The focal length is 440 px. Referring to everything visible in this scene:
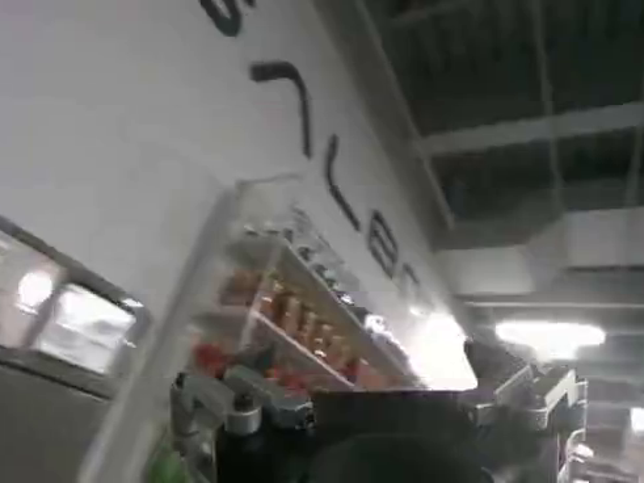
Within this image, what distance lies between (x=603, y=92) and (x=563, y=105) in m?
0.28

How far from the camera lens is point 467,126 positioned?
3616 millimetres

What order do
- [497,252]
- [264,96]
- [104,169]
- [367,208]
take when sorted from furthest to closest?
[497,252] → [367,208] → [264,96] → [104,169]

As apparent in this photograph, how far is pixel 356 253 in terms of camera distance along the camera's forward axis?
322.7 centimetres

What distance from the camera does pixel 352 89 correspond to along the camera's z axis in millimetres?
3238

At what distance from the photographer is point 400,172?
4.12 metres

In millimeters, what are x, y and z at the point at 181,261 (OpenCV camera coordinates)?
(-561, 83, 1790)

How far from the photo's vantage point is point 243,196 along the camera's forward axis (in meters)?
2.00

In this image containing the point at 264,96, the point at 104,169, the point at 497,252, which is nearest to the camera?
the point at 104,169

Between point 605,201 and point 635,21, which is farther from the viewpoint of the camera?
point 605,201

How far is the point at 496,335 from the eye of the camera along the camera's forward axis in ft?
22.68

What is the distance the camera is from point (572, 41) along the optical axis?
3.31 m

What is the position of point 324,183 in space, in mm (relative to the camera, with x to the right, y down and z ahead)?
(23, -375, 2827)

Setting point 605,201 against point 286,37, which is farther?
point 605,201

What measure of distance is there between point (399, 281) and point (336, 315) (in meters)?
1.81

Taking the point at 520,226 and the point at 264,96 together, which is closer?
the point at 264,96

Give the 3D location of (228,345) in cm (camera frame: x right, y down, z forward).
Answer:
(-34.4, 39.0, 164.3)

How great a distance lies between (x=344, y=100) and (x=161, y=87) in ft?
5.37

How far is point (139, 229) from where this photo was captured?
1628 mm

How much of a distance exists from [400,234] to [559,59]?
1958 millimetres

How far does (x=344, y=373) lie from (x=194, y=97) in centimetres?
156.3

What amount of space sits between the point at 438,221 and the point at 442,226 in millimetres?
84

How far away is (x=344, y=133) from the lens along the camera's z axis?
3.10 metres
